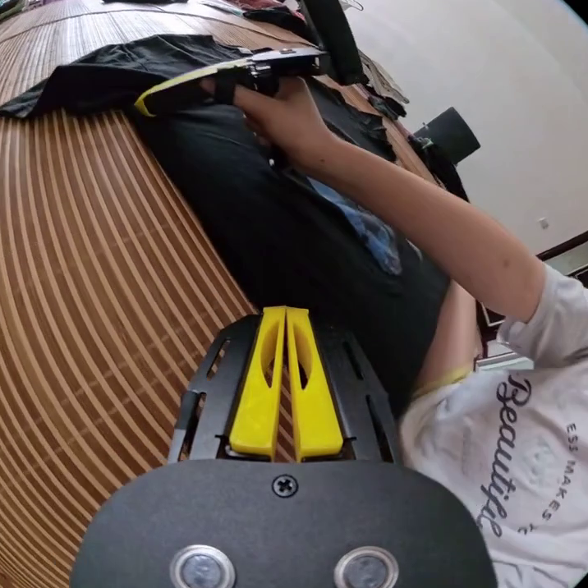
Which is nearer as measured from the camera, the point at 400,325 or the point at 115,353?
the point at 115,353

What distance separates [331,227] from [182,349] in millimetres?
265

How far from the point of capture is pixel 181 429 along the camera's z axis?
0.197 ft

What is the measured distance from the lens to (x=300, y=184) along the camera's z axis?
334 millimetres

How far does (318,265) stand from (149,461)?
0.27 metres

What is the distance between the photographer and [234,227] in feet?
0.79

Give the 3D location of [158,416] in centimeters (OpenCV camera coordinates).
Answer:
(-10.2, 9.1, 14.0)

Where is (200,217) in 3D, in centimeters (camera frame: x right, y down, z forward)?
(-9.7, -8.2, 22.4)

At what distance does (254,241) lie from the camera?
251 mm

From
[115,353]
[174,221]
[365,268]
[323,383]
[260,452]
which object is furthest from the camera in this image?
[365,268]

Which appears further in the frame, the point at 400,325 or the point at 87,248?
the point at 400,325

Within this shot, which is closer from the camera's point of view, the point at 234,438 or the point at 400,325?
the point at 234,438

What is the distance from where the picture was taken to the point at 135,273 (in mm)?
166

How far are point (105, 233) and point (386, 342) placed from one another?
37.1 centimetres

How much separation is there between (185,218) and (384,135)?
0.93 m

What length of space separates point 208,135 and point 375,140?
2.235ft

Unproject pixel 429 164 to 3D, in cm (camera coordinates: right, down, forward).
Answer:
(80.2, -77.3, 112.1)

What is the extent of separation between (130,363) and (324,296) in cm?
21.9

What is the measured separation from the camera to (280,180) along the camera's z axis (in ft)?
1.02

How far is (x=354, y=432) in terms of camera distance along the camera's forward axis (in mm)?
63

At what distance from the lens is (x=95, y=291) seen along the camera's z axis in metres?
0.14

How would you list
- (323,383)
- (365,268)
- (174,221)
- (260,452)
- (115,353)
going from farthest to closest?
(365,268) > (174,221) > (115,353) > (323,383) > (260,452)

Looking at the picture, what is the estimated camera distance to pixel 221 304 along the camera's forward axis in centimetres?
20.7
